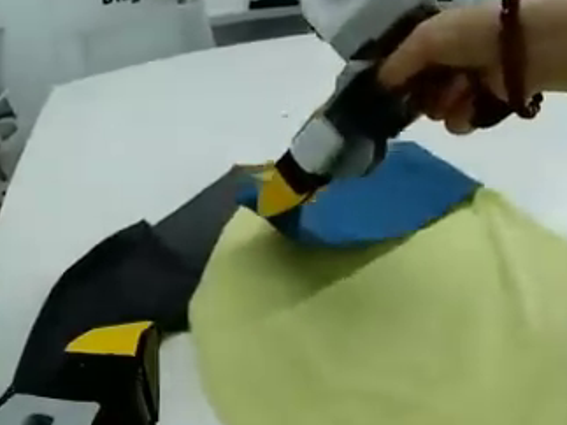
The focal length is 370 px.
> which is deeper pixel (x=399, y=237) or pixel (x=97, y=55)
Probably pixel (x=97, y=55).
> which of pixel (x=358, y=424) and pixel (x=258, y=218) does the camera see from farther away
It's pixel (x=258, y=218).
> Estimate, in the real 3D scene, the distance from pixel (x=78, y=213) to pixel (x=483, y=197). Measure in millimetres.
Close to 485mm.
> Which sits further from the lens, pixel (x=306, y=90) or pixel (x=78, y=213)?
Pixel (x=306, y=90) is deeper.
